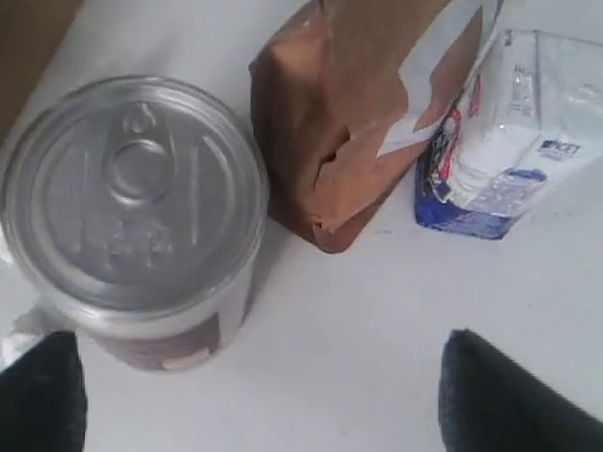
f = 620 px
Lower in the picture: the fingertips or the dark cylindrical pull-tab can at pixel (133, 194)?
The fingertips.

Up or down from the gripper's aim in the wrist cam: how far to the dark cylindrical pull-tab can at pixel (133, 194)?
Up: 0.013 metres.

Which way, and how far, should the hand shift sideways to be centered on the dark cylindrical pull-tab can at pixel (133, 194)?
Left: 0.037 metres.

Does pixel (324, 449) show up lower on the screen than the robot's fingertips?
Yes.

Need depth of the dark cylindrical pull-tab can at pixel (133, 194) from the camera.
0.180 metres.

